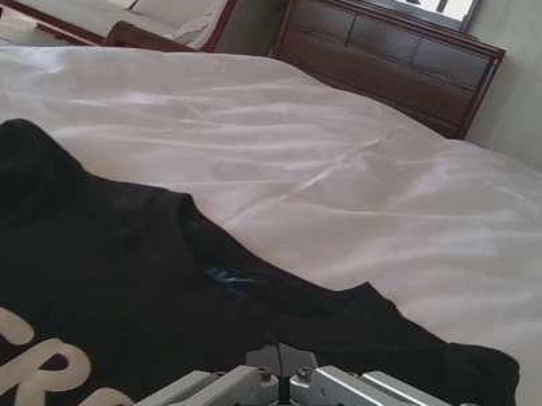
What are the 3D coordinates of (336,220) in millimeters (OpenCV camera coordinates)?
(66, 18, 537)

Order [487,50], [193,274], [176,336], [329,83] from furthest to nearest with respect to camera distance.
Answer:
[329,83]
[487,50]
[193,274]
[176,336]

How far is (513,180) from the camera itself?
0.991m

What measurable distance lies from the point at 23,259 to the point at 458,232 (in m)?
0.490

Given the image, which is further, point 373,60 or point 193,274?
point 373,60

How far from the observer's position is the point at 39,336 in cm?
25.2

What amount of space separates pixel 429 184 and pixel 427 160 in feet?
0.533

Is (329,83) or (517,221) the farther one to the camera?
(329,83)

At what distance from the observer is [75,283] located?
29.7 cm

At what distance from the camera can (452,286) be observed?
47.2 cm

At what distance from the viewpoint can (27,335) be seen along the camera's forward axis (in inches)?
9.82

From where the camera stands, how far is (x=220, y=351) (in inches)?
11.49

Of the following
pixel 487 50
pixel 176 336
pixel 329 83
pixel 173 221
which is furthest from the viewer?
pixel 329 83

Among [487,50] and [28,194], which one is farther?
[487,50]

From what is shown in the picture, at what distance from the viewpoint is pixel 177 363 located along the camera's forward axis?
27.0cm

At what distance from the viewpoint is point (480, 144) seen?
3.150 m

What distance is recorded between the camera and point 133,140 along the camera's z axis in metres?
0.550

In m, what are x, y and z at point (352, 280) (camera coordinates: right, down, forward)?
(0.066, 0.064, 0.428)

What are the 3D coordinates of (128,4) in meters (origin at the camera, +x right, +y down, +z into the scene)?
(-1.028, -1.424, 3.831)

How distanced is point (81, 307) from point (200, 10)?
11.441ft

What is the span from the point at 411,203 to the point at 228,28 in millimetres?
2399

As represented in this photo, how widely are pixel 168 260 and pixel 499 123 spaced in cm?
311.5

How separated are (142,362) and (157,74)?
71.3 cm
